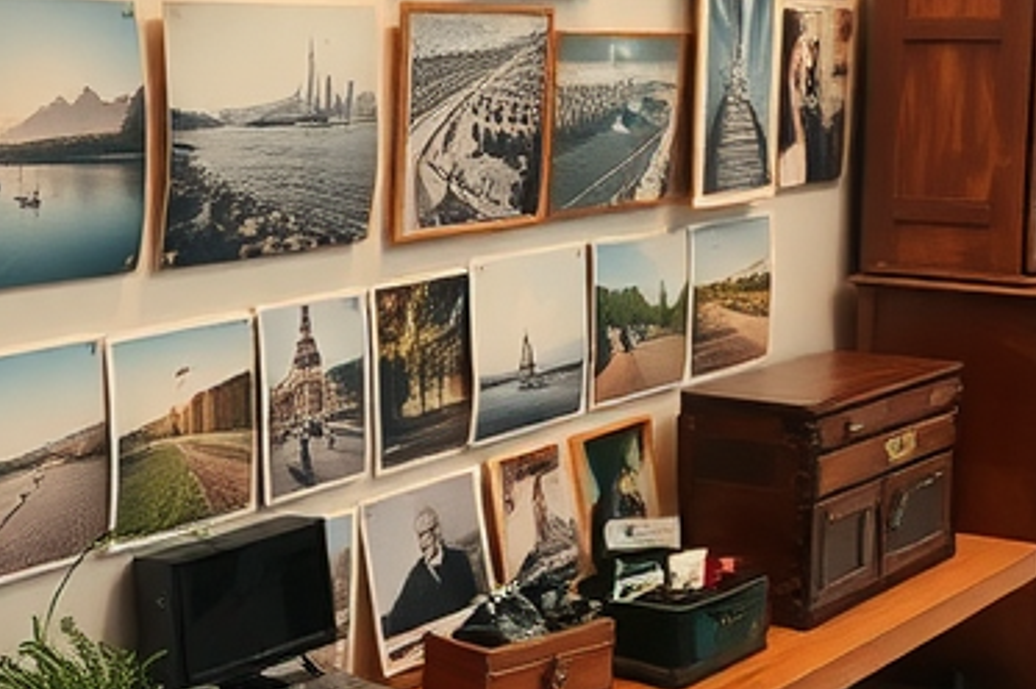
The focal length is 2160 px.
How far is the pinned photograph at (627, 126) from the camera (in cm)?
365.2
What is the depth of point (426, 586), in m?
3.19
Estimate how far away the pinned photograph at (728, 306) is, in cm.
405.5
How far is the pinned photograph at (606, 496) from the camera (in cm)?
366.0
